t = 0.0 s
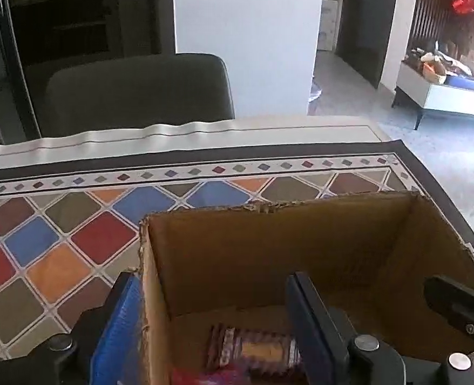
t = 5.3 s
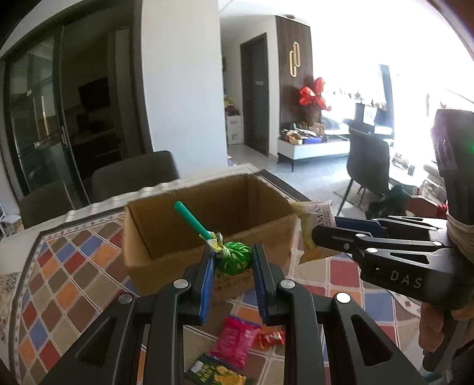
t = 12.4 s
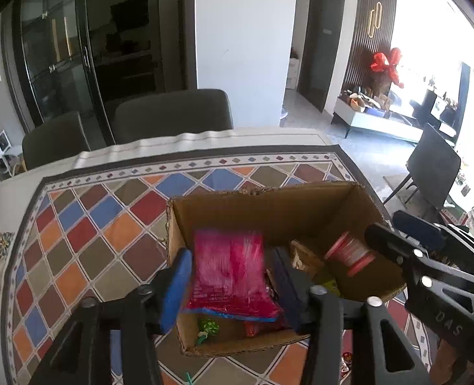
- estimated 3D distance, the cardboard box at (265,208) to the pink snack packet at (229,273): 0.129m.
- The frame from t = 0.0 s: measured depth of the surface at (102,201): 0.438m.
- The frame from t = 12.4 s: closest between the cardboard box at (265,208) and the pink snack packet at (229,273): The pink snack packet.
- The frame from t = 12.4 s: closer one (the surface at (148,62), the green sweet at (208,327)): The green sweet at (208,327).
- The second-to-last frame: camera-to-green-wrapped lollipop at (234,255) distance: 0.112m.
